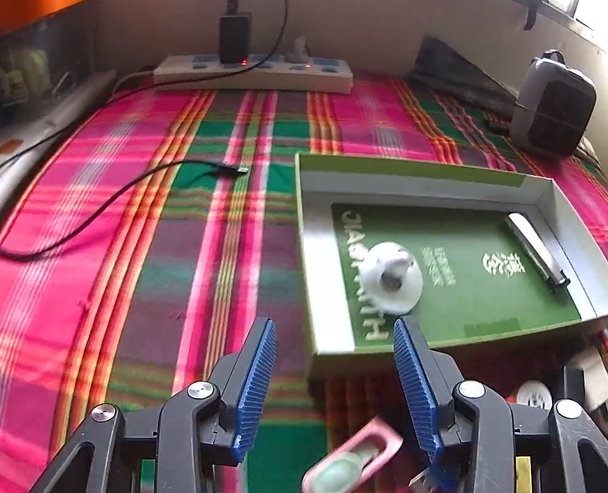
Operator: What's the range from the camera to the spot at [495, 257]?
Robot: It's about 225 millimeters away.
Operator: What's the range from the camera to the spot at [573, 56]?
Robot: It's about 406 millimeters away.
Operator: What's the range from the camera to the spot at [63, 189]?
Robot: It's about 235 millimeters away.
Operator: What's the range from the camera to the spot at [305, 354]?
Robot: It's about 166 millimeters away.
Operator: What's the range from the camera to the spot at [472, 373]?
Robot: It's about 164 millimeters away.
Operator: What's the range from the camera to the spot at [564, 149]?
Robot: It's about 343 millimeters away.
